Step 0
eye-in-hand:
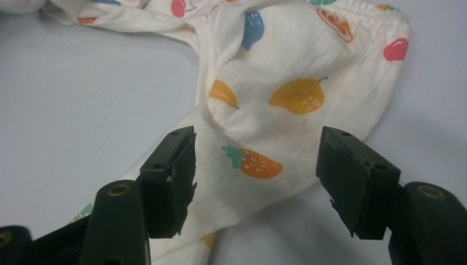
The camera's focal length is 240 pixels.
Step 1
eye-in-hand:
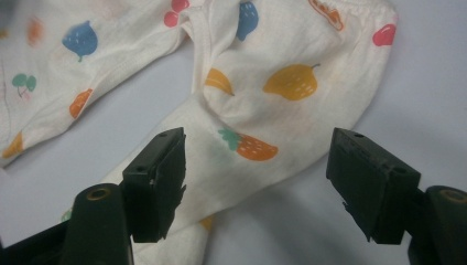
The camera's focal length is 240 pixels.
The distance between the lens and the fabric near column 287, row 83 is 150mm.
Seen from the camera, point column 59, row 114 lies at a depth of 186mm.
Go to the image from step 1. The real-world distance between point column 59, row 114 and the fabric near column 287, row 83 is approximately 174mm.
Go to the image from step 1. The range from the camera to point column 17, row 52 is 225mm.
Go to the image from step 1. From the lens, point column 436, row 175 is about 128mm away.
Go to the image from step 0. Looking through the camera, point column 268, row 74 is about 142mm away.
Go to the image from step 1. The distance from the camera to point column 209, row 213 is 133mm.
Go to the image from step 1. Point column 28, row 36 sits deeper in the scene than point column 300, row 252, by 103mm.
